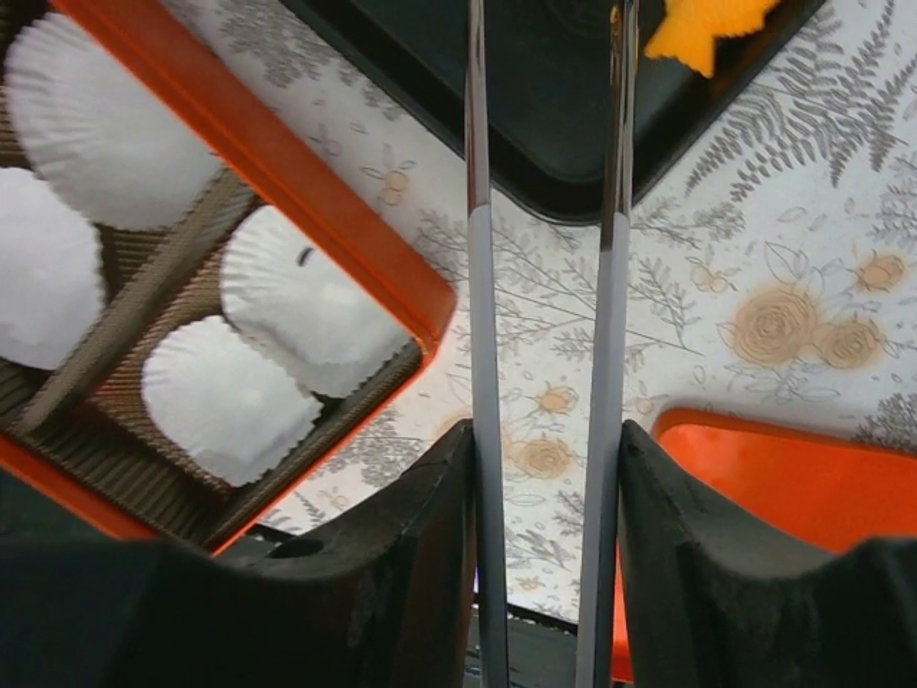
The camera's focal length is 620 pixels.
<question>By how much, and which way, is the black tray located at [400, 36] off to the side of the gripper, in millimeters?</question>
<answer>Approximately 63 mm left.</answer>
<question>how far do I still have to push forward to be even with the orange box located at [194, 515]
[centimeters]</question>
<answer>It's 6.5 cm.</answer>
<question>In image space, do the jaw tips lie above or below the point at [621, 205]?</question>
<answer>The jaw tips appear below the point at [621, 205] in the picture.</answer>
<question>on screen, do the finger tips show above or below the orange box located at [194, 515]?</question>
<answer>In the picture, the finger tips are above the orange box located at [194, 515].</answer>
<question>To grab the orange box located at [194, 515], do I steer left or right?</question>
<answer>Left.</answer>
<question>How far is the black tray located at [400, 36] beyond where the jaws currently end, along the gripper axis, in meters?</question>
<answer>That'd be 0.185 m.</answer>
